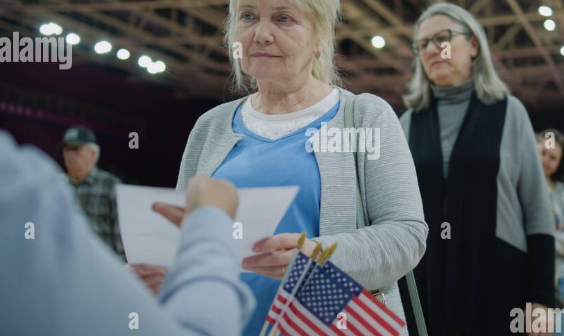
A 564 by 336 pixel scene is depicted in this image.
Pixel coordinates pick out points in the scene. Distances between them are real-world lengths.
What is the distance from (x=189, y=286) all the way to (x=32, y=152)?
0.68 feet

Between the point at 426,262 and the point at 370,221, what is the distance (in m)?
0.96

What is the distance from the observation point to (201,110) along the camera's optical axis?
2027mm

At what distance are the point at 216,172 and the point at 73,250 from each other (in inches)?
30.1

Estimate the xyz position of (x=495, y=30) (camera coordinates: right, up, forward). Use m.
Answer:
(4.06, 2.61, 12.29)

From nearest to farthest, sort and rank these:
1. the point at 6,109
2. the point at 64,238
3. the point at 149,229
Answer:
the point at 64,238 < the point at 149,229 < the point at 6,109

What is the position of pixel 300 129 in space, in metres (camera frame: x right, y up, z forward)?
(0.04, 0.08, 1.34)

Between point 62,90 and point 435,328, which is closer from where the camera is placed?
point 435,328

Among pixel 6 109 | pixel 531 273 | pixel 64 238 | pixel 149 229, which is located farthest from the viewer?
pixel 6 109

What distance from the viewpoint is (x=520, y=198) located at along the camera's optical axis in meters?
2.14

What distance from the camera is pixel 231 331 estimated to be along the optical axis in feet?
2.32

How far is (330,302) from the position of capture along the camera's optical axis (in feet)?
3.94

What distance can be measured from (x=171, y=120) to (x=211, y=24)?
258 inches

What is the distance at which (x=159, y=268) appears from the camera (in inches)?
40.7

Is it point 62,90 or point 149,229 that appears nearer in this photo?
point 149,229

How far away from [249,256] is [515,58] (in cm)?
1401

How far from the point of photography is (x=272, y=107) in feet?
4.64

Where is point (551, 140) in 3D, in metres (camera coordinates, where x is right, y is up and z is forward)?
(1.39, 0.14, 3.31)

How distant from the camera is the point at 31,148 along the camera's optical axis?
0.69m

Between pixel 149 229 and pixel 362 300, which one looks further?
pixel 362 300

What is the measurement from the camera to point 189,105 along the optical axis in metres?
3.21

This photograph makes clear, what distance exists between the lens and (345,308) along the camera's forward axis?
47.2 inches

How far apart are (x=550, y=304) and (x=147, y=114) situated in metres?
7.28
